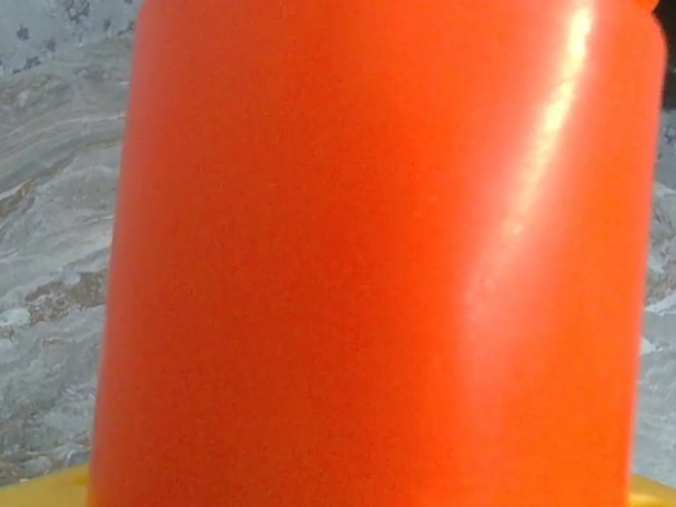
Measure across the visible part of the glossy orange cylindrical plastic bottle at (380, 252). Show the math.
Physical span ≈ 4.9 cm
Opposite edges: (113, 230), (646, 274)
Span in pixels = √((646 - 113)² + (274 - 230)²) = 535 px
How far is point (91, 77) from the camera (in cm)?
49.9
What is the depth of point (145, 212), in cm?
5.2
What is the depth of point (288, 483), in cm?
4.6
